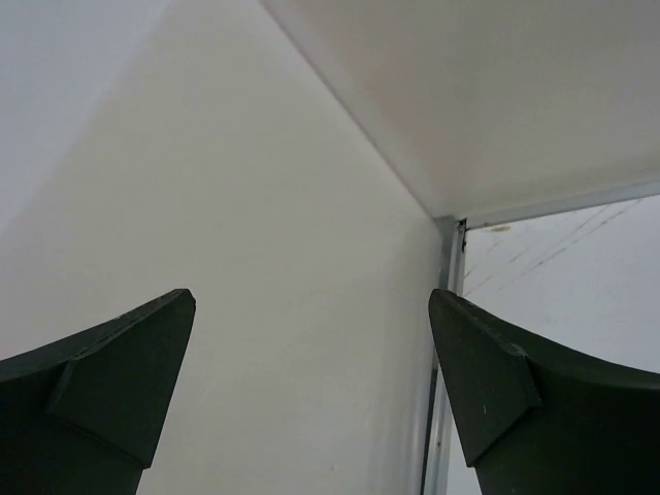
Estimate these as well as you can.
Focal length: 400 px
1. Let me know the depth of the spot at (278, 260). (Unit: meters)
~0.440 metres.
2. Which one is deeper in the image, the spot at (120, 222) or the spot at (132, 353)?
The spot at (120, 222).
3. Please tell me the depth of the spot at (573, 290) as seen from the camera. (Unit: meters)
~0.556 metres.
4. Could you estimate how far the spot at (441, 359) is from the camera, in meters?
~0.136 metres.
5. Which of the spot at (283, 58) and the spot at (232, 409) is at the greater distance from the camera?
The spot at (283, 58).
